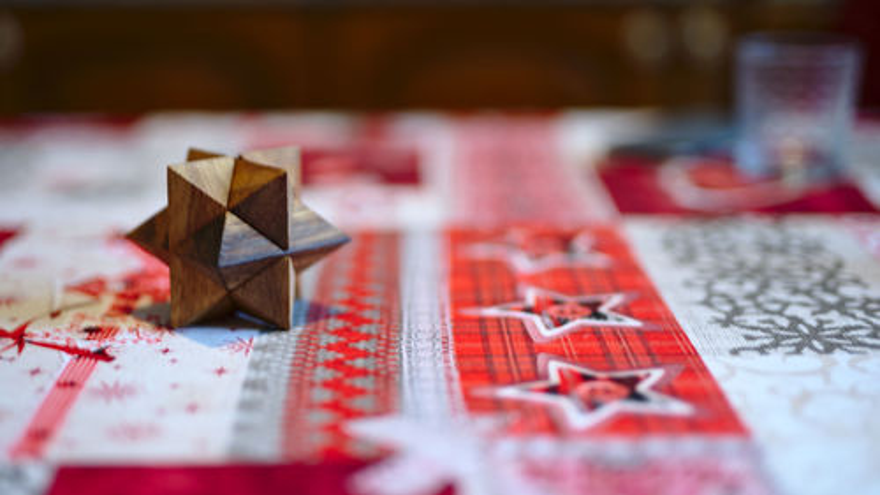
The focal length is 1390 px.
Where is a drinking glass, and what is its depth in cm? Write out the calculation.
Location: (794, 104)
Endpoints: (785, 177), (805, 34)
Size in pixels = sqrt((805 - 785)^2 + (177 - 34)^2) = 144 px
True size ≈ 8.2 cm
Depth = focal length * true size / size in pixels = 1390 * 8.2 / 144 = 79.2 cm
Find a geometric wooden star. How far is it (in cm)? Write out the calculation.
Location: (236, 235)
Endpoints: (171, 279), (298, 192)
Size in pixels = sqrt((298 - 171)^2 + (279 - 192)^2) = 154 px
True size ≈ 5.8 cm
Depth = focal length * true size / size in pixels = 1390 * 5.8 / 154 = 52.4 cm
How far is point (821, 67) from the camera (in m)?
0.78
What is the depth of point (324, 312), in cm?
55.8
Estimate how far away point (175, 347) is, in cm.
51.7
